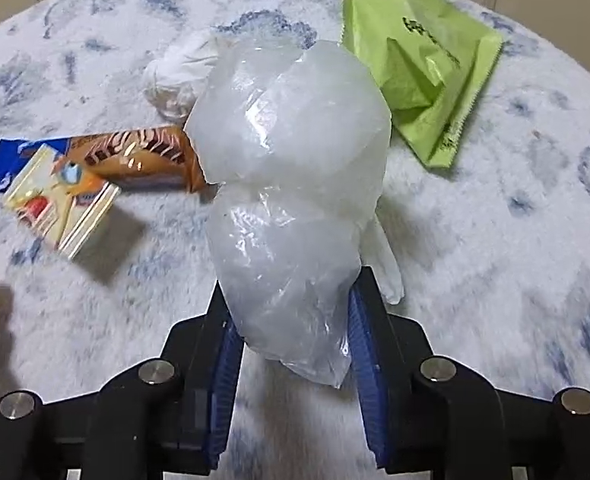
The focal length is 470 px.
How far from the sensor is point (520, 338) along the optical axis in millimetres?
131

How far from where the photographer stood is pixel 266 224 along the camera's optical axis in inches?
4.09

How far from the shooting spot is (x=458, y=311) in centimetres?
13.8

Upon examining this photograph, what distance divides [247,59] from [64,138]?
99mm

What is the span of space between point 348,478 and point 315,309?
0.058m

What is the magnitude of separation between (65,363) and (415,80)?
157 mm

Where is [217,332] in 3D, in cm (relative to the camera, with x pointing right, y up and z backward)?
(-1.5, -1.9, -9.3)

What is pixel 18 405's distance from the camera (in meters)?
0.067

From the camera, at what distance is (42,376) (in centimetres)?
14.9

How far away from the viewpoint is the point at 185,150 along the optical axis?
162mm

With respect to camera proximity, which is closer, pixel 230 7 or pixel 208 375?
pixel 208 375

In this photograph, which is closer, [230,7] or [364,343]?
[364,343]

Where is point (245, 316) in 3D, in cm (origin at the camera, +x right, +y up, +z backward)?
(-1.1, -1.7, -10.2)

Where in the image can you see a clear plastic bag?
[295, 156]

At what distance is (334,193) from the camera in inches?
4.34

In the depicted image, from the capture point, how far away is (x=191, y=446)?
69 mm

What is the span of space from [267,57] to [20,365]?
14.2 cm

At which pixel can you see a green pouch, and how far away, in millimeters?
[417, 57], 144 millimeters

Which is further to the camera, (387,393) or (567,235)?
(567,235)
